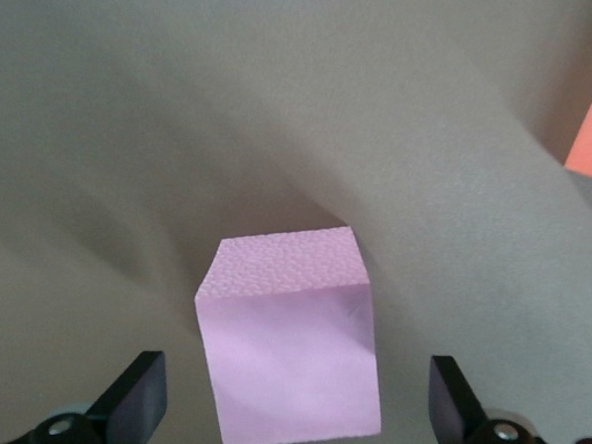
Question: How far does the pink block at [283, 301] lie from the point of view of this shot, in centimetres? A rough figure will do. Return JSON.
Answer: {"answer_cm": 15}

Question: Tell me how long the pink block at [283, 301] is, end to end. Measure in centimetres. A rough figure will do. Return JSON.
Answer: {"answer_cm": 8}

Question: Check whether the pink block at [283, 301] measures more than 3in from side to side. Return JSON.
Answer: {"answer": false}

